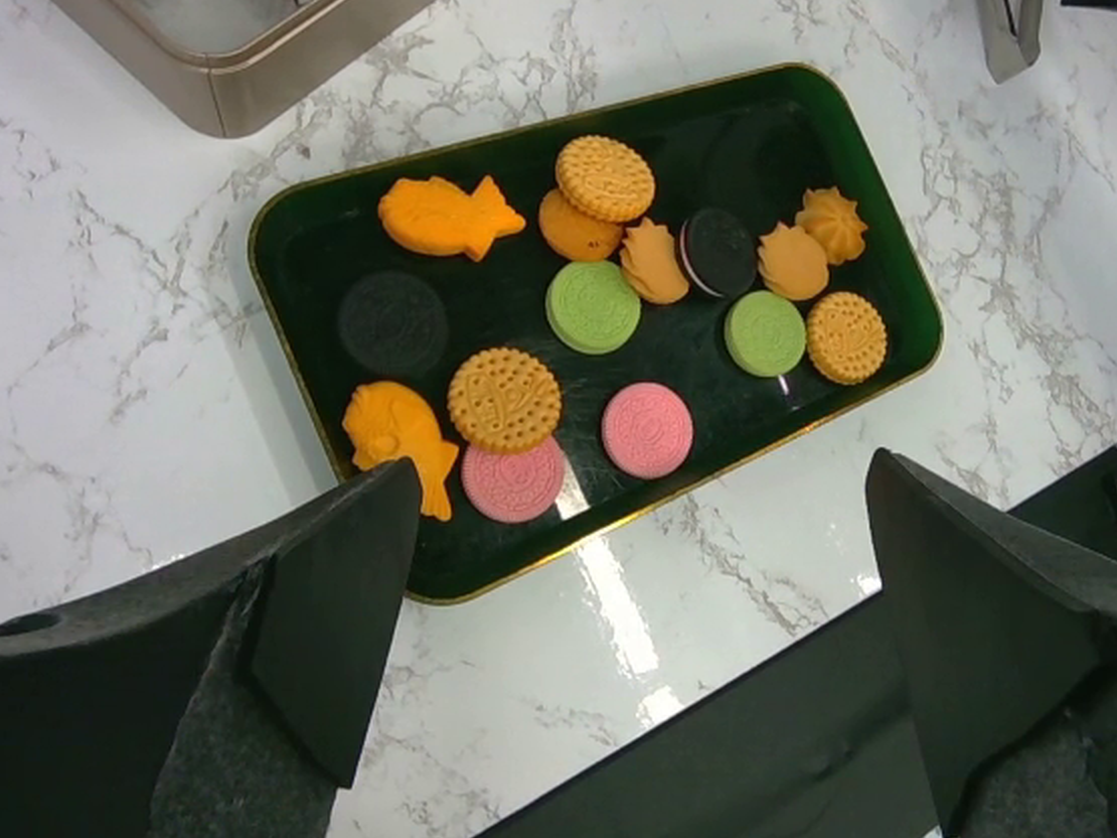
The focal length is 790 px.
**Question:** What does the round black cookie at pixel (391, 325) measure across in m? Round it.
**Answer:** 0.04

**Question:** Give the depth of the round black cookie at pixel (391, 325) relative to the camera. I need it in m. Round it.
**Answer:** 0.33

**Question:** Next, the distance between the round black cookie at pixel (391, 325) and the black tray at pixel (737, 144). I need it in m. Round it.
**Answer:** 0.21

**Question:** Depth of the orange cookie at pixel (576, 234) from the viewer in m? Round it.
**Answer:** 0.36

